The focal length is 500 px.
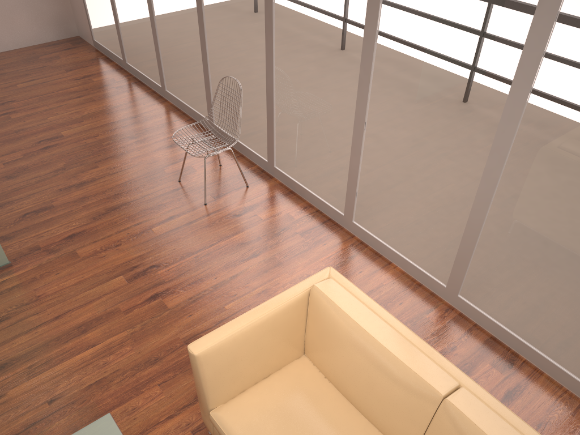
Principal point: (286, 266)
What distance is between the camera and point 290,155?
426 cm

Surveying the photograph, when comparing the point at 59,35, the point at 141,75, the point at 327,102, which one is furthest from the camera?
the point at 59,35

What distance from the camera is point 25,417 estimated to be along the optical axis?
9.23 feet

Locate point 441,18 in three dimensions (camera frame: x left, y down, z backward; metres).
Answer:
(-0.81, -1.29, -2.61)

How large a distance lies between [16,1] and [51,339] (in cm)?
561

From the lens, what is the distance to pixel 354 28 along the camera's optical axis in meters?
3.11

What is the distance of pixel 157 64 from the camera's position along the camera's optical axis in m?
5.56

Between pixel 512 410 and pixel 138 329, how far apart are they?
7.70ft

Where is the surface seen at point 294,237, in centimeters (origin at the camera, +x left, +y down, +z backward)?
(-6, -23, -400)

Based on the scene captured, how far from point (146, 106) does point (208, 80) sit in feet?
3.89

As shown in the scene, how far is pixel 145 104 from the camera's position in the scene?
5699mm

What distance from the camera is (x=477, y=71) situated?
8.45 feet

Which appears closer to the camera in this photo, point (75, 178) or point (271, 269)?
point (271, 269)

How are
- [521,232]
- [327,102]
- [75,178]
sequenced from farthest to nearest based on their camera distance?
[75,178], [327,102], [521,232]

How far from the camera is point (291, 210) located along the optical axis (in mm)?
4258

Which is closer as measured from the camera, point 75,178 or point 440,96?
point 440,96

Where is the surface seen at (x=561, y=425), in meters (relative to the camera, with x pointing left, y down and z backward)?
(-1.54, 0.90, -2.81)

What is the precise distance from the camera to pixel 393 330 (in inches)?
88.4

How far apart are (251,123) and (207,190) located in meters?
0.74

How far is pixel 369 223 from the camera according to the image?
3.80 m

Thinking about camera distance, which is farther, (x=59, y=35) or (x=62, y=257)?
(x=59, y=35)

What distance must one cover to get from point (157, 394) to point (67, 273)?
1319mm

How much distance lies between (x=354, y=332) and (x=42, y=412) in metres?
1.86
